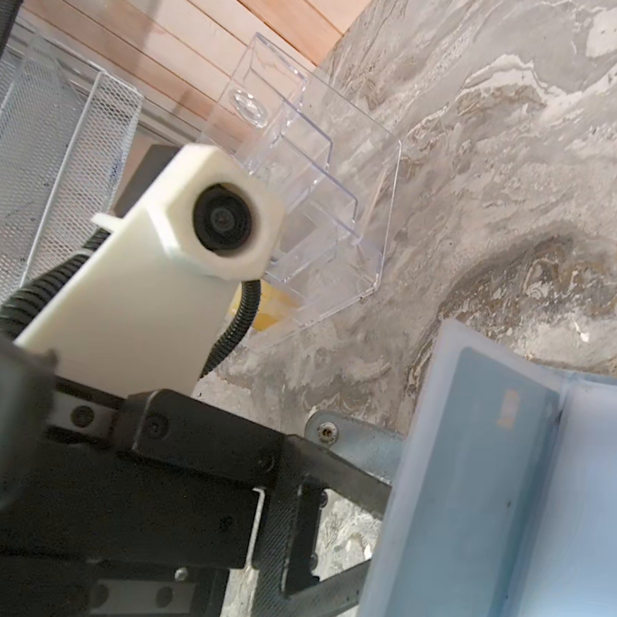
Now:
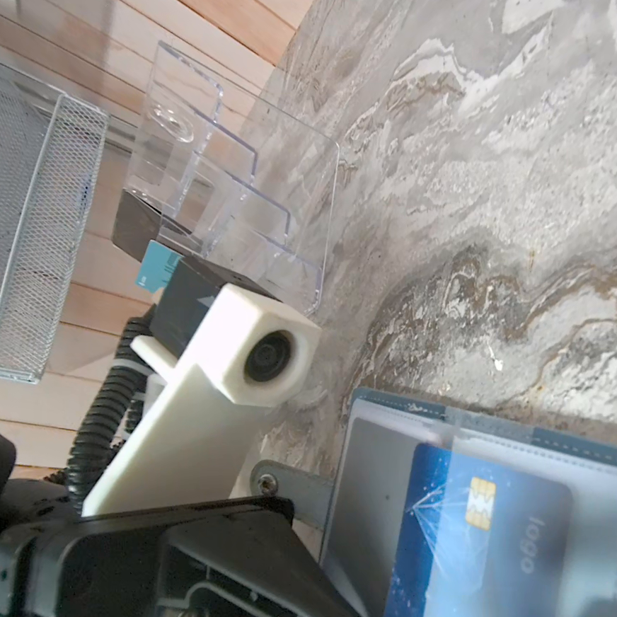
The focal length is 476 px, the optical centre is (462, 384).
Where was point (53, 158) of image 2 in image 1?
[86, 133]
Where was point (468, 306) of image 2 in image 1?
[551, 287]
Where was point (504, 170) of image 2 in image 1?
[589, 173]
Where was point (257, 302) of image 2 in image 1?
moved
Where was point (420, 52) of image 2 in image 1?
[496, 65]
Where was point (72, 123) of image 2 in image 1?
[106, 101]
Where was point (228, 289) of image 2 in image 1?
moved
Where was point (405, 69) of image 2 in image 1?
[478, 79]
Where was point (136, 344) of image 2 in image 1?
moved
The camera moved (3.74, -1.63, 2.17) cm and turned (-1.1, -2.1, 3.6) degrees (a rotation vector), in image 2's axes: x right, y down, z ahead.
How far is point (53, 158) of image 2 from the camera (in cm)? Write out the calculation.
Match in image 1: (86, 133)
Lens distortion: small, but non-square pixels can throw off triangulation
Estimated depth ≈ 59.2 cm
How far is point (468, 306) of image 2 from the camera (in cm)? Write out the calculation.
Match in image 1: (551, 287)
Lens distortion: small
Corrected for the turn = (551, 287) rotated by (1.1, 2.1, -3.6) degrees = (563, 271)
Disparity in x = 563 - 468 = 95 px
Pixels from centre = 563 - 462 = 101 px
Depth = (focal length × move right - pixels from centre × move ahead) / disparity = (476 × 3.74 - 101 × 2.17) / 95 = (1780.24 - 219.17) / 95 = 1561.07 / 95 = 16.4 cm
